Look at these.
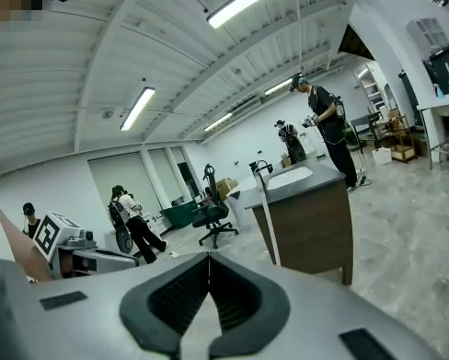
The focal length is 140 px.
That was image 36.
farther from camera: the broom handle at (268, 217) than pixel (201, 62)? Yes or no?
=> no
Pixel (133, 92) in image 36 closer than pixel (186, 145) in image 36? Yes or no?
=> yes
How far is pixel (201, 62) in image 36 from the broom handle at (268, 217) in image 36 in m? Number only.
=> 2.77
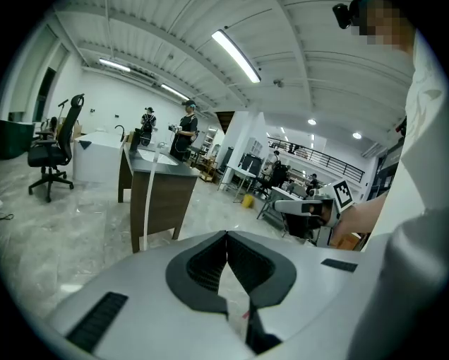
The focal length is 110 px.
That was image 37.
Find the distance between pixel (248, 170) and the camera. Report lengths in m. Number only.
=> 2.74
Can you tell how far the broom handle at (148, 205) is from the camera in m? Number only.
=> 0.49
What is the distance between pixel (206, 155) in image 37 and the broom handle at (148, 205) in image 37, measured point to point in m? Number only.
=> 3.14
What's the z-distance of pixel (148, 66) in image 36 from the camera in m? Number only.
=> 1.61
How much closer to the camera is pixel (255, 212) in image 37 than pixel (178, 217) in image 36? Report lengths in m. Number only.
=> 0.98
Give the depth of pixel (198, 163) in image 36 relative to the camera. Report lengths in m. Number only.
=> 5.17
